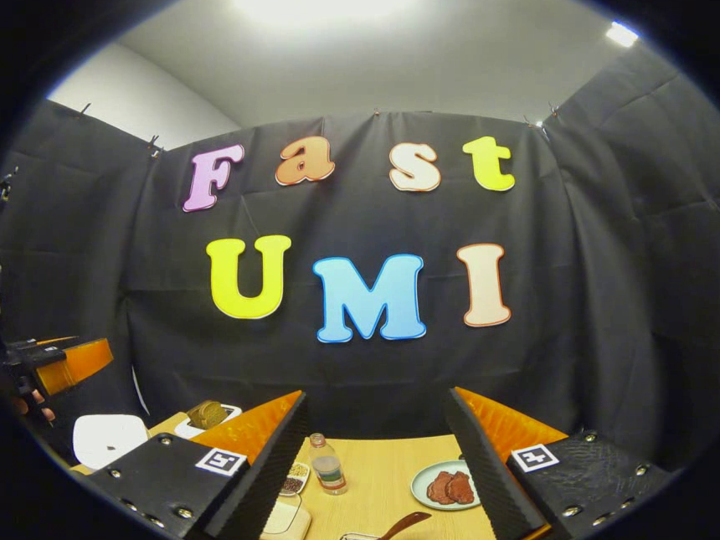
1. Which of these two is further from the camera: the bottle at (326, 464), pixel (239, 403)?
Of the bottle at (326, 464) and pixel (239, 403), the one farther from the camera is pixel (239, 403).
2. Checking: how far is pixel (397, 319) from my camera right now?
Pixel (397, 319) has a depth from the camera of 79.4 centimeters.
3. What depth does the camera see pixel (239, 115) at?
Along the camera's viewing axis, pixel (239, 115) is 201.3 centimeters out.
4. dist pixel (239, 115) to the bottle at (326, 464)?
In the real scene, pixel (239, 115) and the bottle at (326, 464) are separated by 290.7 centimeters, point to point.
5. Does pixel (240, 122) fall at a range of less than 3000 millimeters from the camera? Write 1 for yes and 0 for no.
1
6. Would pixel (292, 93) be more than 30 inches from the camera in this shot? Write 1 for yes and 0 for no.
1
